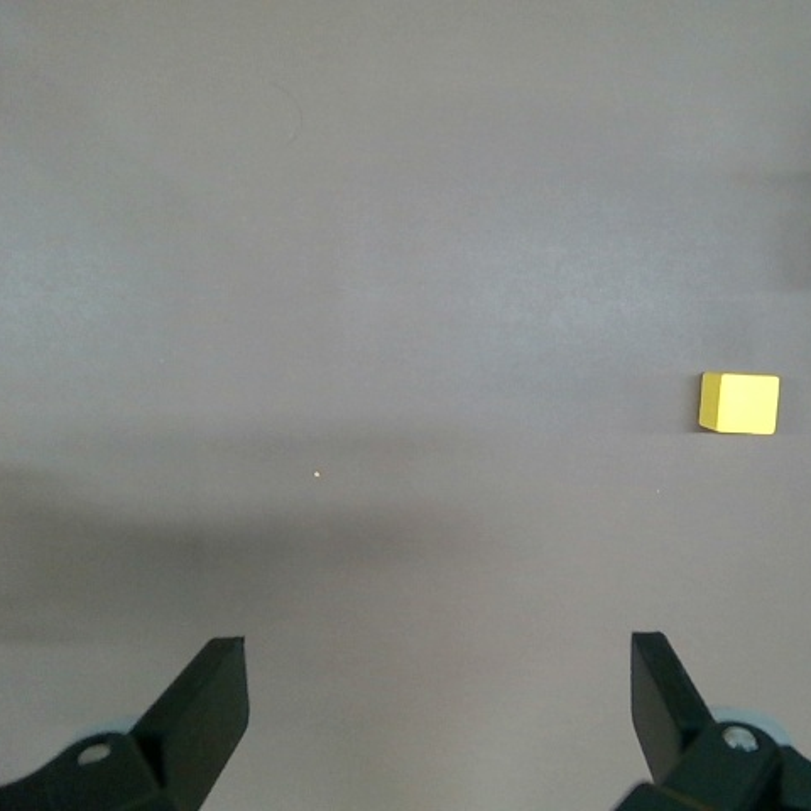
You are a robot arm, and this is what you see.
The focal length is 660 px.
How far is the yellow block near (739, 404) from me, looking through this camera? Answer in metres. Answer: The yellow block near (739, 404) appears at a camera distance of 0.548 m.
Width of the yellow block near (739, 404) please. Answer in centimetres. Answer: From the image, the width of the yellow block near (739, 404) is estimated at 6.0 cm.
